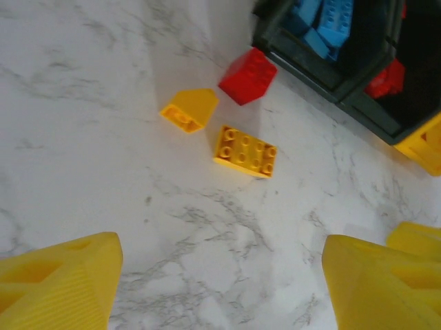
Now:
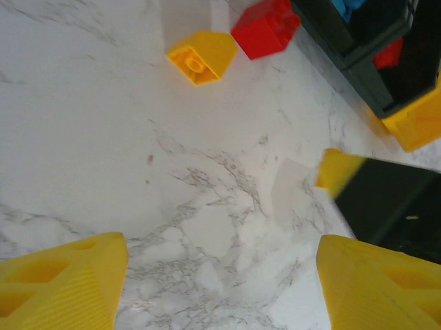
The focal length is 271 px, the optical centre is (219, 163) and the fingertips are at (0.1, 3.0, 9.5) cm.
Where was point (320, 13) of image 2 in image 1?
[299, 58]
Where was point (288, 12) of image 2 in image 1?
[262, 63]
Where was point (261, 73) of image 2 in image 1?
[252, 115]
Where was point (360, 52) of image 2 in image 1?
[349, 85]
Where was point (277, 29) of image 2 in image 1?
[254, 78]
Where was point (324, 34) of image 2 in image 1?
[309, 75]
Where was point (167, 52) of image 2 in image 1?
[159, 110]
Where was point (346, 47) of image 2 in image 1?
[334, 82]
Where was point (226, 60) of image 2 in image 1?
[207, 110]
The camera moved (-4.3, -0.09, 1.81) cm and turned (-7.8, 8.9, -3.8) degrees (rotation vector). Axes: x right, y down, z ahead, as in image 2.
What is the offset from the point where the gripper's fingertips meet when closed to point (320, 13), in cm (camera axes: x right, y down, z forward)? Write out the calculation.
Same point in image 1: (299, 58)
Lens distortion: small
Without the rotation = (299, 58) rotated by (7.8, -8.9, 3.8) degrees = (267, 22)
Parallax in x = 267 - 320 = -53 px
Pixels from centre = 267 - 219 = 48 px
Depth = (focal length × move right - pixels from centre × move ahead) / parallax = (271 × (-4.3) - 48 × 1.81) / (-53) = (-1165.3 - 86.88) / (-53) = -1252.18 / (-53) = 23.6 cm
Right of the camera ≈ 8.9 cm
Down from the camera ≈ -13.3 cm
From the fingertips = (right, down, depth) - fingertips = (8.9, -13.3, 23.6) - (0.1, 3.0, 9.5) = (8.8, -16.3, 14.1) cm
Between the fingers? no
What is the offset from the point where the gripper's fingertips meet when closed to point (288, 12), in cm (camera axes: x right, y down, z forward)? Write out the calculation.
Same point in image 1: (262, 63)
Lens distortion: small
Without the rotation = (262, 63) rotated by (7.8, -8.9, 3.8) degrees = (229, 22)
Parallax in x = 229 - 288 = -59 px
Pixels from centre = 229 - 219 = 10 px
Depth = (focal length × move right - pixels from centre × move ahead) / parallax = (271 × (-4.3) - 10 × 1.81) / (-59) = (-1165.3 - 18.1) / (-59) = -1183.4 / (-59) = 20.1 cm
Right of the camera ≈ 5.2 cm
Down from the camera ≈ -11.3 cm
From the fingertips = (right, down, depth) - fingertips = (5.2, -11.3, 20.1) - (0.1, 3.0, 9.5) = (5.1, -14.3, 10.6) cm
Between the fingers? no
